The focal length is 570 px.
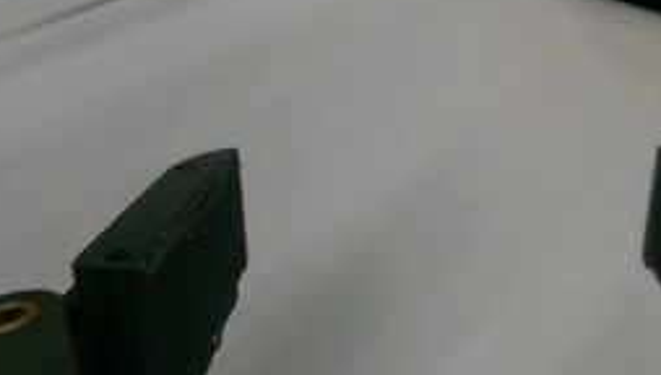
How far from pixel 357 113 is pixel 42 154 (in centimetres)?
8.9

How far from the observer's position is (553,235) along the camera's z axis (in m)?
0.159

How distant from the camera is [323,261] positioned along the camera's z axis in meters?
0.150

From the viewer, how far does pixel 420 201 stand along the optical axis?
0.531 feet

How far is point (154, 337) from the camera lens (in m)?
0.069

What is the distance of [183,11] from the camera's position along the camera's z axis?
0.634ft

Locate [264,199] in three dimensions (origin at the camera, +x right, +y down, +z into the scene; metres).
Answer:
(-0.018, 0.003, 0.159)

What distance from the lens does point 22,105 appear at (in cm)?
16.9

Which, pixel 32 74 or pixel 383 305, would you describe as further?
pixel 32 74

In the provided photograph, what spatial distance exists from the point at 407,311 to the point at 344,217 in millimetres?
31

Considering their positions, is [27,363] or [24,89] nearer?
[27,363]

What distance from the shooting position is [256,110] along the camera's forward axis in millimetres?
174

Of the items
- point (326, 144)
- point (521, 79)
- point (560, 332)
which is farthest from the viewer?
point (521, 79)

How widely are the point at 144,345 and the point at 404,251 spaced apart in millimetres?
95

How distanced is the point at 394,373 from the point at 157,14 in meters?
0.138

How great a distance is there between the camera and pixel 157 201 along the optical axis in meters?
0.080

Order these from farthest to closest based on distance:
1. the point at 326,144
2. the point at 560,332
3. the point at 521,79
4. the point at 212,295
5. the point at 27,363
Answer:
the point at 521,79 > the point at 326,144 > the point at 560,332 > the point at 212,295 > the point at 27,363

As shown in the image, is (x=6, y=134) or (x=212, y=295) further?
(x=6, y=134)

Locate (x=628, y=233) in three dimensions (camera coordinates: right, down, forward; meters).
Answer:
(0.089, 0.014, 0.161)

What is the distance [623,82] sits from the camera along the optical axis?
0.194 m

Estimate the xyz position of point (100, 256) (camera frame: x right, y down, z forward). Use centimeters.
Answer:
(-2.6, 0.8, 6.8)

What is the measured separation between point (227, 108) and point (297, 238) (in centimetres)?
4.8
